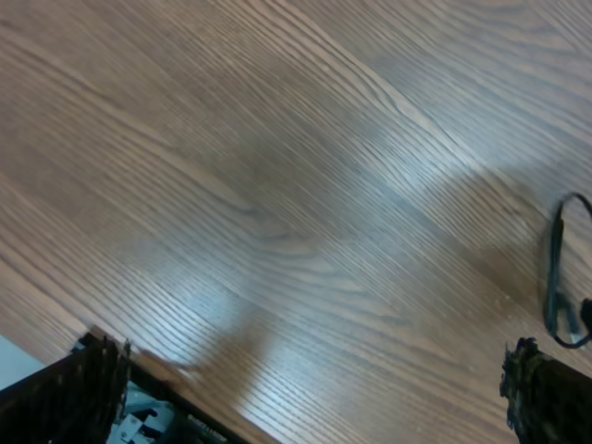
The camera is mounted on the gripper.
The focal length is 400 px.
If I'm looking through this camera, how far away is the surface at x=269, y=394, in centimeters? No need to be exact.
41 centimeters.
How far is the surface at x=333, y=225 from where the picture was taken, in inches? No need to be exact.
15 inches.
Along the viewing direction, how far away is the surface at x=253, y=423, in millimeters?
415 millimeters.
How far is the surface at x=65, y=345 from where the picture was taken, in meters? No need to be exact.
0.42 meters.
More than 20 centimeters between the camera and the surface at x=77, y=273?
Yes.
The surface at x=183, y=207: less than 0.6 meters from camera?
Yes.
